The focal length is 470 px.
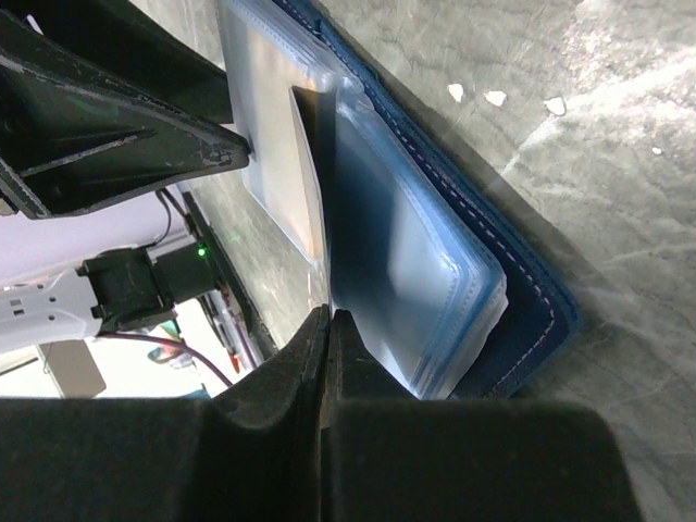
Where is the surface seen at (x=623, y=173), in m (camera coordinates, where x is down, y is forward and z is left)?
(-0.013, 0.069, -0.041)

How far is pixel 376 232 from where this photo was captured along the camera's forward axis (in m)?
0.125

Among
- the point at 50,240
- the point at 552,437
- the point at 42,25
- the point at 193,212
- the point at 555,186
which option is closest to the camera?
the point at 552,437

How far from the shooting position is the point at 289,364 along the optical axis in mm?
96

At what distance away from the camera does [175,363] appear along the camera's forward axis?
3326 millimetres

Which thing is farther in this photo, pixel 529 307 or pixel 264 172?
pixel 264 172

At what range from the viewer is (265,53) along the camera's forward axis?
0.470 feet

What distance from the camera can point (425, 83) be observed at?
10.2 centimetres

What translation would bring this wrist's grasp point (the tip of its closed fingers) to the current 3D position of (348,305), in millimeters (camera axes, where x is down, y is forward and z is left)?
(-3, 11, -5)

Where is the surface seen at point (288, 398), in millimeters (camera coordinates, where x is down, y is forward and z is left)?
(23, 78, 10)

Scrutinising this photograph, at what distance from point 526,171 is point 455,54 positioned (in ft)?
0.087

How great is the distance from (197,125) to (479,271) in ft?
0.418

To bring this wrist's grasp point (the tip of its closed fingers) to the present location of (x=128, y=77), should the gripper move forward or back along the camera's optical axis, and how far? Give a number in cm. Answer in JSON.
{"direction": "forward", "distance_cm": 4.8}

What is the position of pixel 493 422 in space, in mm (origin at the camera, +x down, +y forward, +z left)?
(11, 32, -10)

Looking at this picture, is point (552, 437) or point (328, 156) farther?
point (328, 156)

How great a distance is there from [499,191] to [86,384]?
118.4 cm

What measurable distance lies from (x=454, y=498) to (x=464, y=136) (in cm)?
8.1

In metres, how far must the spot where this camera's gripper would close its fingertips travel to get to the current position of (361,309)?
0.010

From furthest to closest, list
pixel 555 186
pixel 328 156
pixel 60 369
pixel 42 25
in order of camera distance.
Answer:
pixel 60 369 → pixel 42 25 → pixel 328 156 → pixel 555 186

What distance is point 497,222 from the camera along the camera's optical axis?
9.3cm

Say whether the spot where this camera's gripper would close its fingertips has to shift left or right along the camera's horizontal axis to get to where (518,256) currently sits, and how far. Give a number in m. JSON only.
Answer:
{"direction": "right", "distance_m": 0.037}

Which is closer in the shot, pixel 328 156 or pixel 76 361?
pixel 328 156

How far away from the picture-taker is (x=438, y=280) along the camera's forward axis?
103 mm

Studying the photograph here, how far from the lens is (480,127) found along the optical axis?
0.092 metres

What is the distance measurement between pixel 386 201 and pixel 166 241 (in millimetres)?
501

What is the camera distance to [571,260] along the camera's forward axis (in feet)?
0.277

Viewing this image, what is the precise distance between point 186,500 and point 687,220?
0.069 metres
